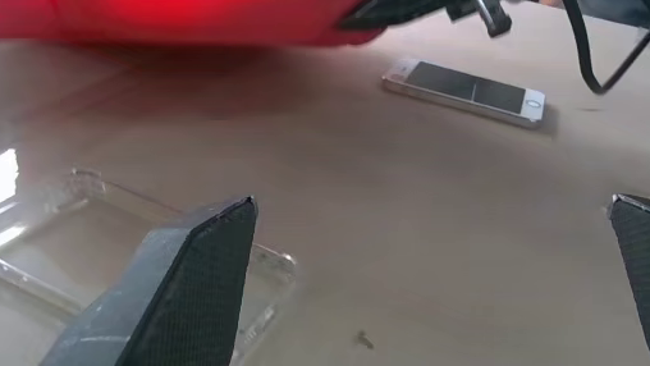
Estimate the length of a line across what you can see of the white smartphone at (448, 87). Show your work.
Actual span ~ 11.7 cm
Edges: (386, 71), (543, 112)
Apparent span = sqrt((543 - 386)**2 + (112 - 71)**2) = 162 px
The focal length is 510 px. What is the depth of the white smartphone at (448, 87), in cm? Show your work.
Depth = focal length * actual span / apparent span = 510 * 11.7 / 162 = 36.8 cm
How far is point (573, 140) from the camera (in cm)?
33.9
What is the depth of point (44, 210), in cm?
21.8
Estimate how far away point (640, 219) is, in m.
0.088
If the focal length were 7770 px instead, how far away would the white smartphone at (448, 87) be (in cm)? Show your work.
Depth = focal length * actual span / apparent span = 7770 * 11.7 / 162 = 561.2 cm
